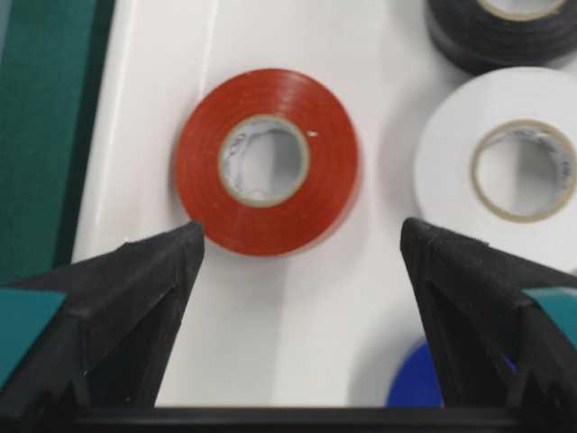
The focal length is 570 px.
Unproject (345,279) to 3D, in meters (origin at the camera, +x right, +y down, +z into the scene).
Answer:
(0.026, 0.026, 0.227)

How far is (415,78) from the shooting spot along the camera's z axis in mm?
228

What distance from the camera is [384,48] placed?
23.2 centimetres

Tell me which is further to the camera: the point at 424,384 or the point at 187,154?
the point at 187,154

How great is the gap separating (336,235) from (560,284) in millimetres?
129

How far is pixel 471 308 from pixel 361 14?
0.524ft

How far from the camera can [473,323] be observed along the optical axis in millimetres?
109

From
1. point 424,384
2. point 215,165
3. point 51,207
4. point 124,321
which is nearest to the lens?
point 124,321

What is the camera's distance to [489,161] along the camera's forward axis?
217 millimetres

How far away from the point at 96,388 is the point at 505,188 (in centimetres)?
16.1

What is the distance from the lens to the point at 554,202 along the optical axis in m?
0.199

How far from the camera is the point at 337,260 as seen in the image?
9.01 inches

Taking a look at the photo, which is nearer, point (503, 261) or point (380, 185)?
point (503, 261)

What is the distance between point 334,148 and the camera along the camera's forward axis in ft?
0.699

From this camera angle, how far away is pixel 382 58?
0.231 metres

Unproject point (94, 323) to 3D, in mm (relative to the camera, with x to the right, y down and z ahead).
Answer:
(-32, 19, 99)

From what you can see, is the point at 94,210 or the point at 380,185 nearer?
the point at 94,210

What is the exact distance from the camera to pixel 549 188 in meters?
0.208

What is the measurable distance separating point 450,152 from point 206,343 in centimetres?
12.2

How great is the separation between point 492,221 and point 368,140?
59 millimetres

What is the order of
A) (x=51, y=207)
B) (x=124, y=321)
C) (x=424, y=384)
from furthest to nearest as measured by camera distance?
(x=51, y=207) > (x=424, y=384) > (x=124, y=321)

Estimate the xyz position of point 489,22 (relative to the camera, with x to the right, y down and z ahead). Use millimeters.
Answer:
(76, -69, 206)

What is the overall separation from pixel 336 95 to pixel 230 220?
2.66 inches
